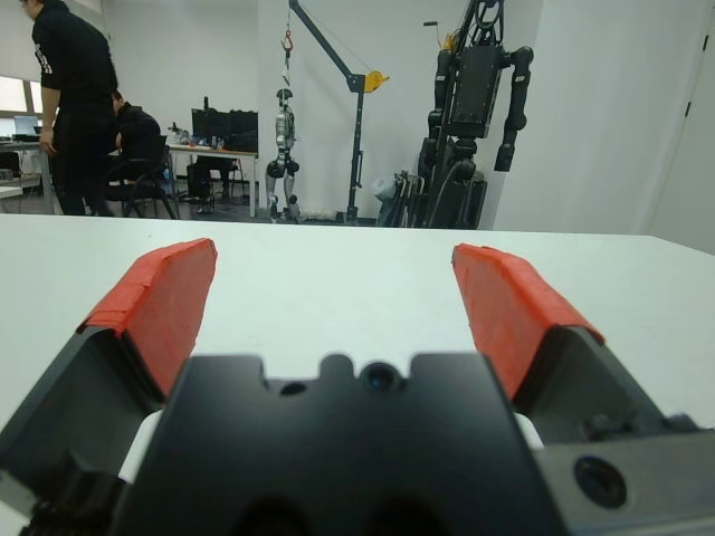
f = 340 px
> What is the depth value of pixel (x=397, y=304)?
As far as I can tell, pixel (x=397, y=304) is 0.37 m from the camera.
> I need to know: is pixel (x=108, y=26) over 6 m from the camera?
No
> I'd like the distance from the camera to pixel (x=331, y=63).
In this image, the depth of pixel (x=331, y=63) is roughly 2.23 m.
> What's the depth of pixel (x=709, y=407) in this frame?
The estimated depth of pixel (x=709, y=407) from the camera is 0.24 m.
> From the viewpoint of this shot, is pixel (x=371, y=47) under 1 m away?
No
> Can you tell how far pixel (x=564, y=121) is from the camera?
Measured from the camera, pixel (x=564, y=121) is 2.12 m away.
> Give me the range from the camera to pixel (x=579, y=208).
Along the camera's viewing axis, pixel (x=579, y=208) is 2.30 m out.
